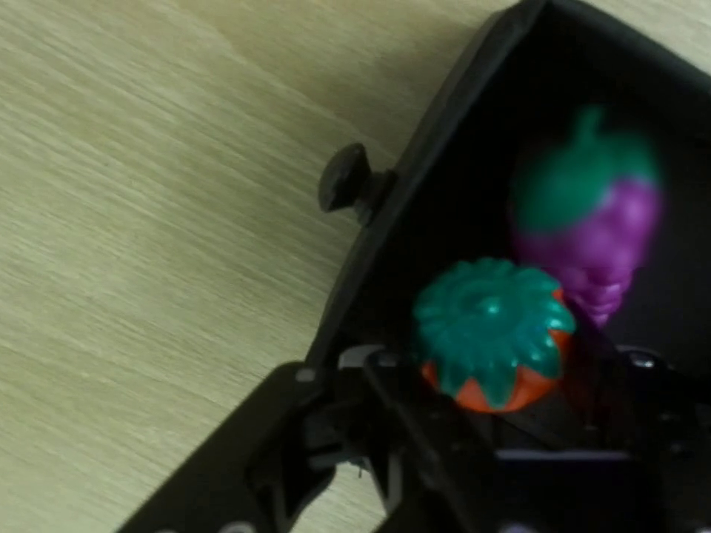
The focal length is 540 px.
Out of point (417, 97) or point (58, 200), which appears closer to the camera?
point (417, 97)

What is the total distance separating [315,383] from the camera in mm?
116

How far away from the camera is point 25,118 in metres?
0.222

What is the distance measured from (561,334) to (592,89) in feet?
0.281

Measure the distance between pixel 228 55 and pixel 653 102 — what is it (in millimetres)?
145

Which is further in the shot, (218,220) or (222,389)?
(222,389)

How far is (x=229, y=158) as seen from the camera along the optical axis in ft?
0.699

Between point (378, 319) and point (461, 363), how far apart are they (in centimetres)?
8.4

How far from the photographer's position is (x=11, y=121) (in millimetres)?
224

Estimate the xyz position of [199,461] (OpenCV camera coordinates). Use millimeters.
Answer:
(-26, 33, 93)

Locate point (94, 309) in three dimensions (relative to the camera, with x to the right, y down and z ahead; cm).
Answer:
(-11.8, 1.9, 25.3)

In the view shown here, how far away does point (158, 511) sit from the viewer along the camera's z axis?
83 mm

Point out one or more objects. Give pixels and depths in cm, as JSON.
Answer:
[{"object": "strawberry", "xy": [494, 325], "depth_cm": 14.1}]

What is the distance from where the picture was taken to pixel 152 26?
0.199m

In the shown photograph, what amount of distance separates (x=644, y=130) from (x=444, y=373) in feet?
0.354

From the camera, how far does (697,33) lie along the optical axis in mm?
166

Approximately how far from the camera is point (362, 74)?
19.2 cm

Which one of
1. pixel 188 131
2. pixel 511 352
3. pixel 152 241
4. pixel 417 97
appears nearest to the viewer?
pixel 511 352
